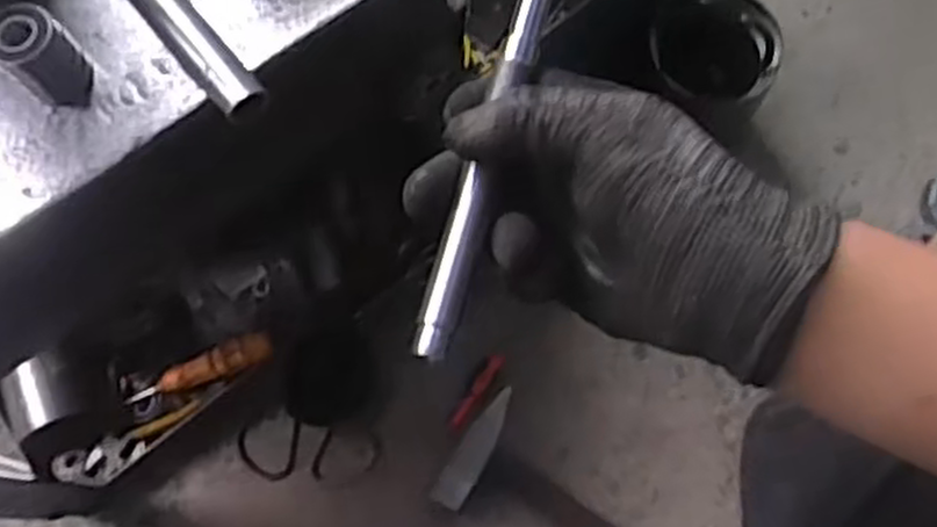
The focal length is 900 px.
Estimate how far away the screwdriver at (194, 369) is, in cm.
82.9
